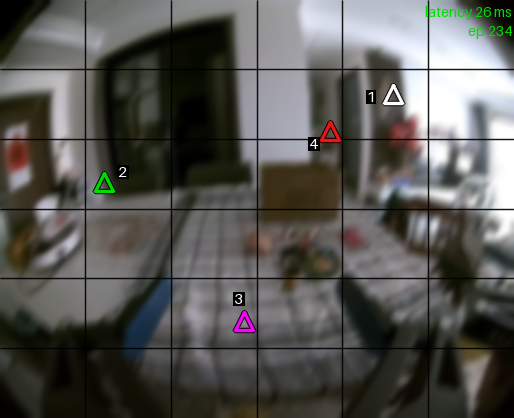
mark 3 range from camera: 1 foot.
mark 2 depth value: 6 feet.
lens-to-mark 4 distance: 12 feet.
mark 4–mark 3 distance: 14 feet.
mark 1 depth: 6 feet.
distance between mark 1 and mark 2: 13 feet.
